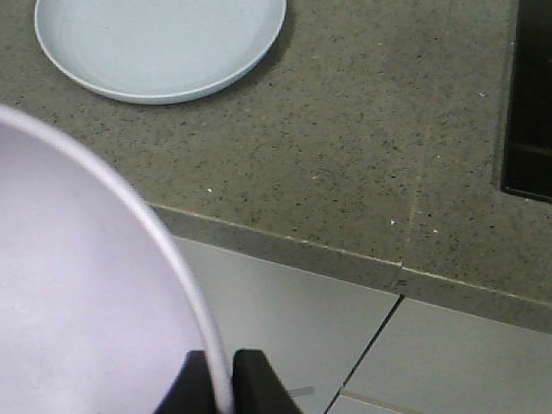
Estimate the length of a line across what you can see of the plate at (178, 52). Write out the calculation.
Actual size ≈ 19.1 cm
Opposite edges: (45, 52), (265, 52)
Size in the image = 265 - 45 = 220 px
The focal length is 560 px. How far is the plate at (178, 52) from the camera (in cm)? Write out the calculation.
Distance = focal length * actual size / size in the image = 560 * 19.1 / 220 = 48.6 cm
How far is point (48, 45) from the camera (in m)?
0.49
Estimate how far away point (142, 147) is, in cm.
47.2
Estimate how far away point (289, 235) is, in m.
0.43
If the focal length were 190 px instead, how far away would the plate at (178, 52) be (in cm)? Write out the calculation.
Distance = focal length * actual size / size in the image = 190 * 19.1 / 220 = 16.5 cm
